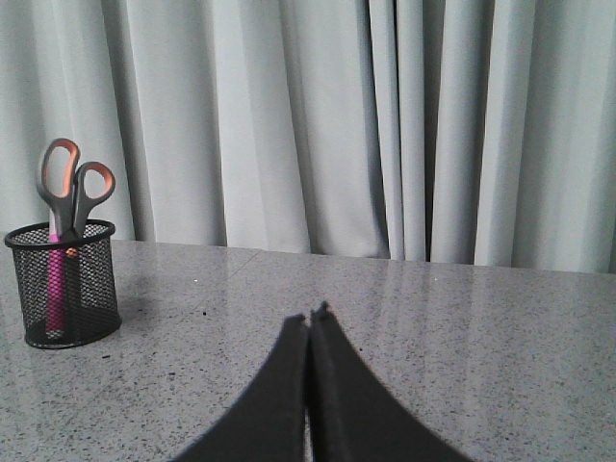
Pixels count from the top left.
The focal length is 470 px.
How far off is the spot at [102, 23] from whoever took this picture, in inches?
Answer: 27.0 inches
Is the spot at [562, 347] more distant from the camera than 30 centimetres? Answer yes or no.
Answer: yes
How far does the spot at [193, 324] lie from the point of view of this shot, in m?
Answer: 0.466 metres
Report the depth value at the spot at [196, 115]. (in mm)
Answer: 695 millimetres
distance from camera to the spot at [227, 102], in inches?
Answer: 26.0 inches
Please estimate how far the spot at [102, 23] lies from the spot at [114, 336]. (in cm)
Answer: 47.6 centimetres
